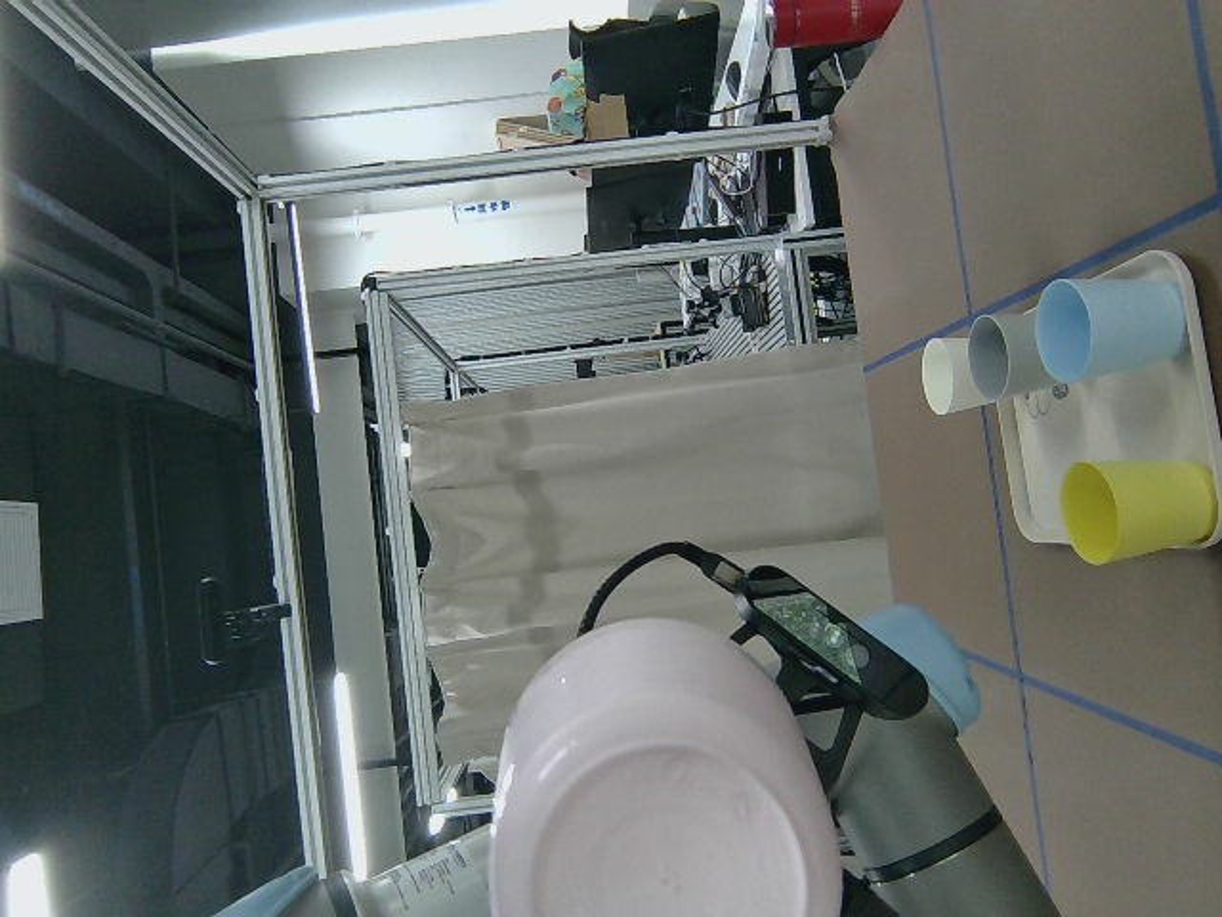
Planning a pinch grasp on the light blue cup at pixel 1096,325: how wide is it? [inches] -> Roughly 2.6 inches.
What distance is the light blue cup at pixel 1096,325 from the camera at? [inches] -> It's about 24.0 inches away.
